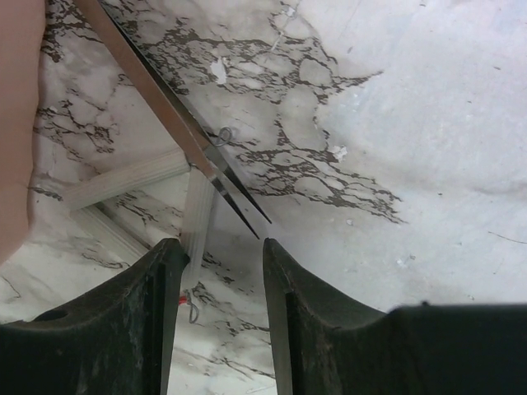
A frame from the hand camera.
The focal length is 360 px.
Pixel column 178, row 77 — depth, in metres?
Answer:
0.137 m.
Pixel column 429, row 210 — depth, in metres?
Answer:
0.145 m.
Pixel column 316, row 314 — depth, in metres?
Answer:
0.070 m.
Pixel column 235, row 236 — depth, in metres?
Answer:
0.156 m.
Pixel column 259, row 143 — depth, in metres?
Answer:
0.142 m.
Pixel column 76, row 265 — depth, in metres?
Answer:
0.170 m.
